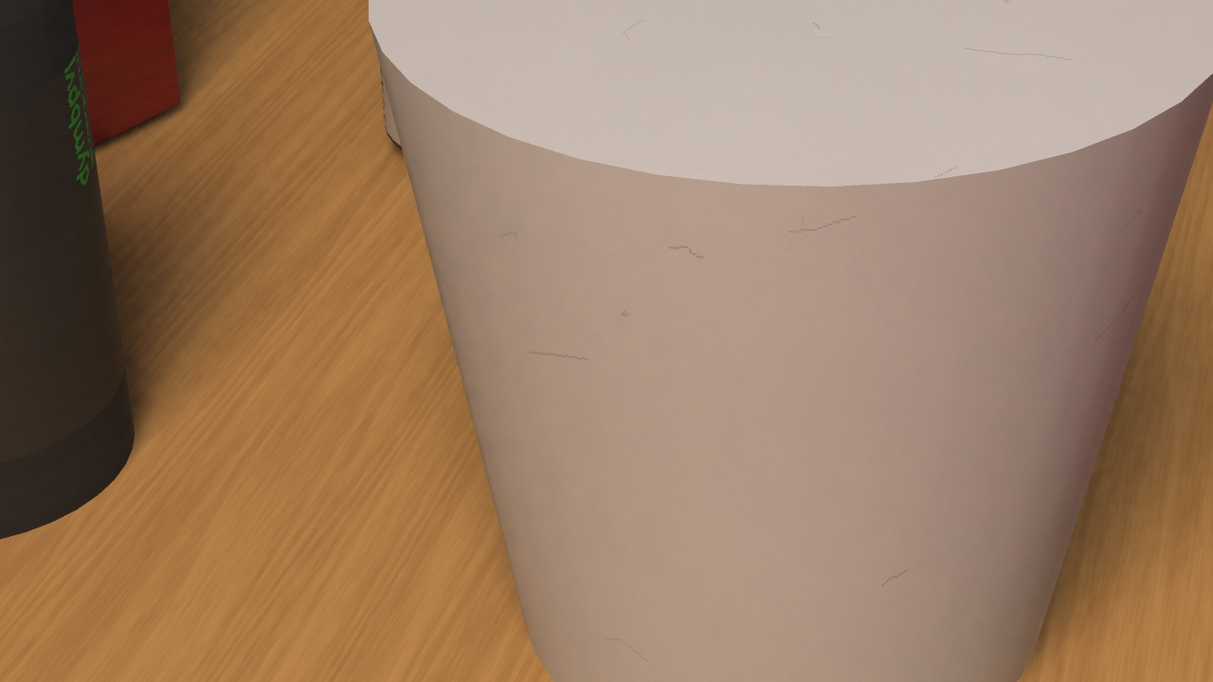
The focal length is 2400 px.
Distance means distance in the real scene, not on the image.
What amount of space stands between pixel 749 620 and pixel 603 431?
3.6 cm

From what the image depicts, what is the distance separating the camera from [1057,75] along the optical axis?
308 millimetres

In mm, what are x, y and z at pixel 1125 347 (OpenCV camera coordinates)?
(72, 1, 334)

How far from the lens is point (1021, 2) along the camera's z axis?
32.7 centimetres

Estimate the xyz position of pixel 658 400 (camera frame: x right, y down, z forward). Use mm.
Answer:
(7, 8, 311)

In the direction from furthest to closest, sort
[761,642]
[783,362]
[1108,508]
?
1. [1108,508]
2. [761,642]
3. [783,362]

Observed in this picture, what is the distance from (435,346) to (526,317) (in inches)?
5.62

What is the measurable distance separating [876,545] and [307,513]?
4.87 inches

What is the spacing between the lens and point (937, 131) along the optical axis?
29.5 cm

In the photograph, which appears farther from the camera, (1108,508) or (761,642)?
(1108,508)

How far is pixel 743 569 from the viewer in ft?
1.07

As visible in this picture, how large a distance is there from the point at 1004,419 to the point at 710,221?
5.5cm

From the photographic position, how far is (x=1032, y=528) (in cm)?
33.9

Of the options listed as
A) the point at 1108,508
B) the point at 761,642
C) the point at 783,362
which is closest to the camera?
the point at 783,362

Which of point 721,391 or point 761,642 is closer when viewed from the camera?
point 721,391

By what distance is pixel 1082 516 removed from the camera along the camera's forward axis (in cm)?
40.7

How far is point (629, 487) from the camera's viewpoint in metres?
0.33

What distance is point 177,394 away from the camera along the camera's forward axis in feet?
1.46

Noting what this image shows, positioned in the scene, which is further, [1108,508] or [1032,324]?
[1108,508]

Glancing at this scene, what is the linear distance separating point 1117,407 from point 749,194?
0.17 meters

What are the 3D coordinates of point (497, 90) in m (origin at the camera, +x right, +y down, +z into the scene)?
(-0.014, -0.032, 0.307)

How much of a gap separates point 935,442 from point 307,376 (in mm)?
167

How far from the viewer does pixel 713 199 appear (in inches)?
11.28
